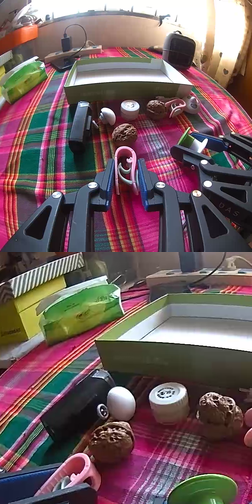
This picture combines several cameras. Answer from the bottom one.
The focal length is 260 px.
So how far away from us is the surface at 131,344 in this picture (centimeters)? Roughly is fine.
22

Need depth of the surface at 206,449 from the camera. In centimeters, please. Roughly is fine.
15

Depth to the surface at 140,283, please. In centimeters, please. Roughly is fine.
66

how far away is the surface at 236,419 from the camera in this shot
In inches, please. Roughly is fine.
5

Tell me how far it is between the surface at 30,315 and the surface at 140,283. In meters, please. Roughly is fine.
0.30

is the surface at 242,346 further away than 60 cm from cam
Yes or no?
no

